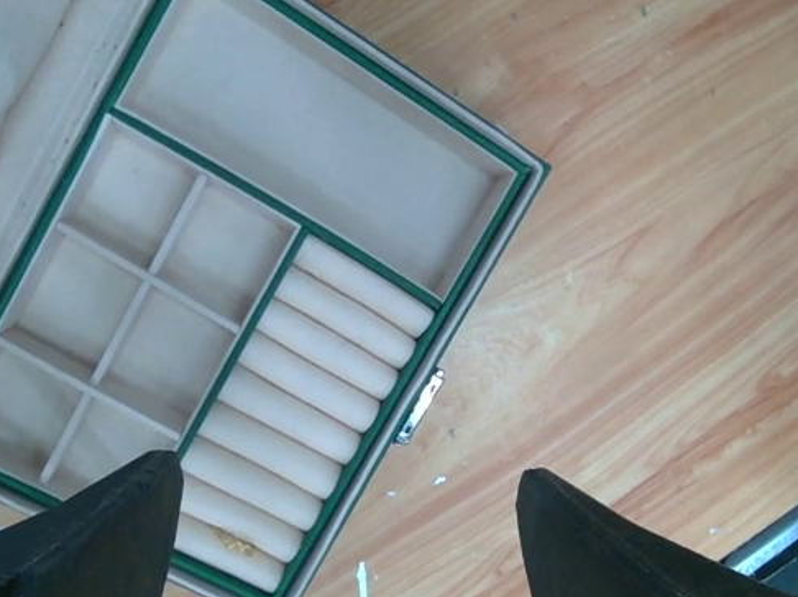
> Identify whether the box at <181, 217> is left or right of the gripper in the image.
left
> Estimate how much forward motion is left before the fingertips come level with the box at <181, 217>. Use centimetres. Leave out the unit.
14.4
